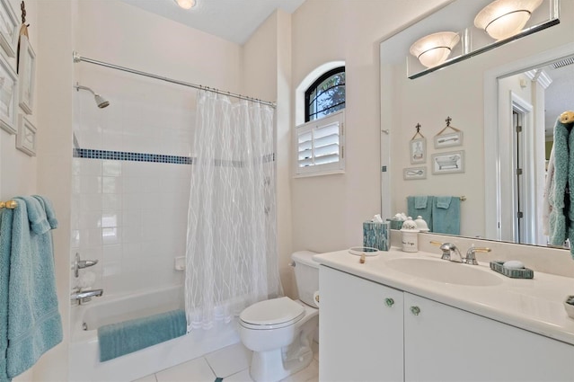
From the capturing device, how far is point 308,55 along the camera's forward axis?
2.05m

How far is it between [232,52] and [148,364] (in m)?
2.79

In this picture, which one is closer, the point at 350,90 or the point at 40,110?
the point at 40,110

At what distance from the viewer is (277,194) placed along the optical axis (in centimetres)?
213

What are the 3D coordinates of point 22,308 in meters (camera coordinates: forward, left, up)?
(0.81, 0.86, -0.38)

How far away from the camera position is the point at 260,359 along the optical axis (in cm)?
155

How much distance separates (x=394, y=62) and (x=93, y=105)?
2.23 m

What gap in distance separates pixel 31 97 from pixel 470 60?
2085mm

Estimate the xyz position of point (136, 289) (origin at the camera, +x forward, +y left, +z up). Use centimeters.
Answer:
(210, 126, -83)

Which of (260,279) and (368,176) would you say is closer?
(368,176)

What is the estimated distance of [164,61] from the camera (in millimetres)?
2284

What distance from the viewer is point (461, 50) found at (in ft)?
3.97

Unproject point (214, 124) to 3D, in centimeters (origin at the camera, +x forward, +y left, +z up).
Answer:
(181, 53, 48)

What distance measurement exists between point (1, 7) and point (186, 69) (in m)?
1.65

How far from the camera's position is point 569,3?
3.01 ft

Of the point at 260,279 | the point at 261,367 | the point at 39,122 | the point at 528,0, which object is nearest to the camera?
the point at 528,0

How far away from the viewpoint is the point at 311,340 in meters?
1.77

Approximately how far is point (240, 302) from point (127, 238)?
3.61 ft

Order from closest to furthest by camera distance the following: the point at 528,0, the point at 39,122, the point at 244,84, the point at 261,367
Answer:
the point at 528,0 → the point at 39,122 → the point at 261,367 → the point at 244,84

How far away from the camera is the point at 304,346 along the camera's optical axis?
1716mm

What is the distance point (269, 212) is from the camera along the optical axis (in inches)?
80.2

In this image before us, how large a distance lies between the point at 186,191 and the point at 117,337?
1.22 m
